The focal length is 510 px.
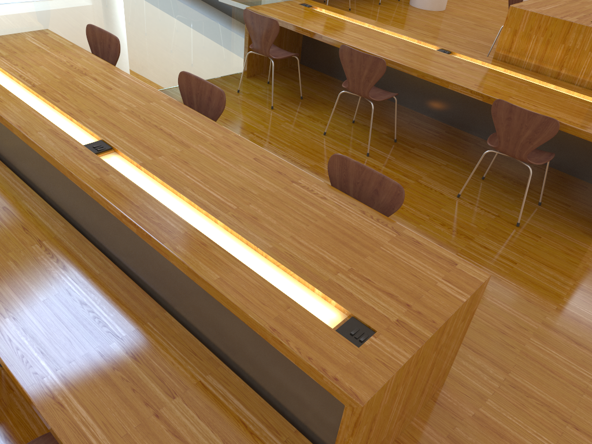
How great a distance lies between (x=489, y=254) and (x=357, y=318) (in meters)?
1.61

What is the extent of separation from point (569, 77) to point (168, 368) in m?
3.34

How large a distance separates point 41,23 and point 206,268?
2.65 meters

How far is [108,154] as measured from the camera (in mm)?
2220

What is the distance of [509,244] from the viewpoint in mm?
2979

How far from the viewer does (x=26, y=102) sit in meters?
2.55

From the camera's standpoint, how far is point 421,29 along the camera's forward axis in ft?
17.1

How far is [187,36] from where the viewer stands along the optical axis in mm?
4178

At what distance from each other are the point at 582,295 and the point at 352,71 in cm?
198

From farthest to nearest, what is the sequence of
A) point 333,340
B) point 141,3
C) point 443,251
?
point 141,3 → point 443,251 → point 333,340

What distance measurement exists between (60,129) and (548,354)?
2433mm

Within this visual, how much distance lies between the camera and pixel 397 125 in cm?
416

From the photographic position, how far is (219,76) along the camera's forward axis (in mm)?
4605

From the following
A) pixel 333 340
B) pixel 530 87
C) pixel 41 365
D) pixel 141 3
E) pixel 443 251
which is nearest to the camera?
pixel 333 340

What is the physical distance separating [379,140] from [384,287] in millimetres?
2406

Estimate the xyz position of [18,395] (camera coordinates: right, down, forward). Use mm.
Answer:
(-1210, 758, 2237)

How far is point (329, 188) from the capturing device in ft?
7.01

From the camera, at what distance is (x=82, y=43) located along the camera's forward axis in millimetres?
3633

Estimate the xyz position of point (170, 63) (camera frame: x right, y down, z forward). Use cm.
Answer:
(-103, -130, 419)

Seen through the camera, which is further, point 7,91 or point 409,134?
point 409,134

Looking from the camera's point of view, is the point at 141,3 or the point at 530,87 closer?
the point at 530,87

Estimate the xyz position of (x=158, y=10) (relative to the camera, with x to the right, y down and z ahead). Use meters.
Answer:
(-1.04, -1.61, 3.90)
